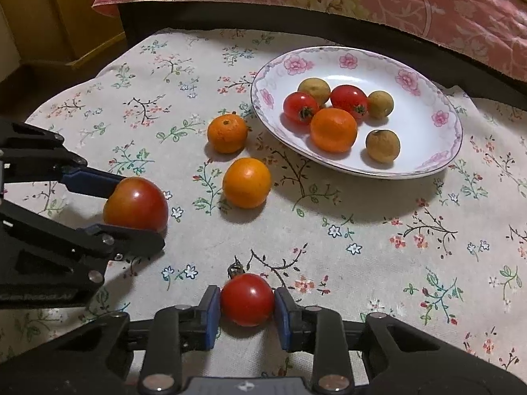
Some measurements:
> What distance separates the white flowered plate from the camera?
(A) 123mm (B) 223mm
(B)
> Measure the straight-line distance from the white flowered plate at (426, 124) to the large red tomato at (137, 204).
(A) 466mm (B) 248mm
(B)
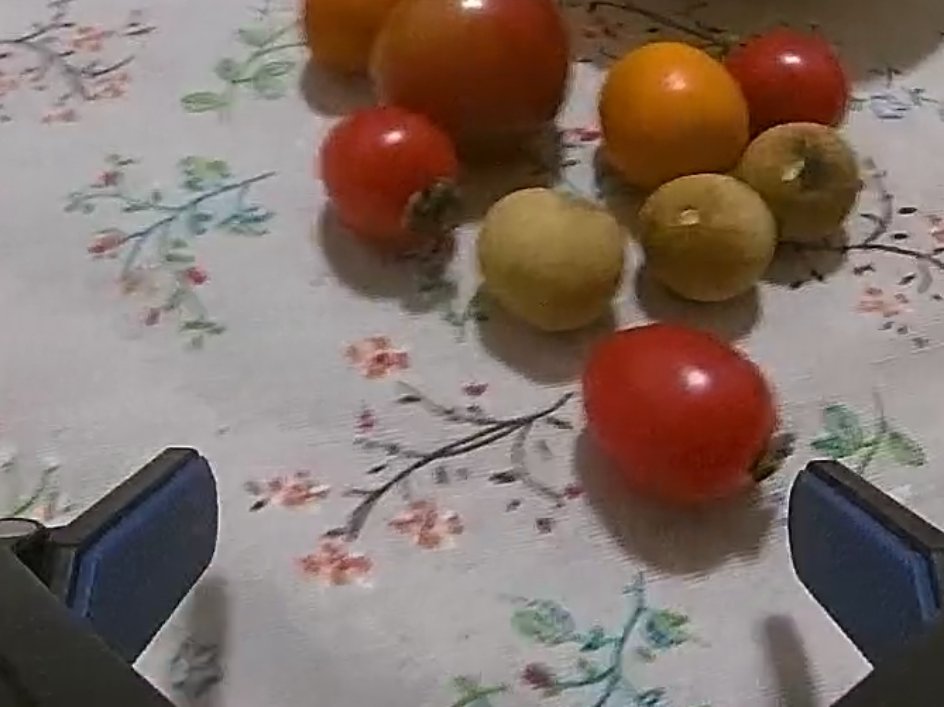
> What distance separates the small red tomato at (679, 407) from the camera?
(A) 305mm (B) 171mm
(B)
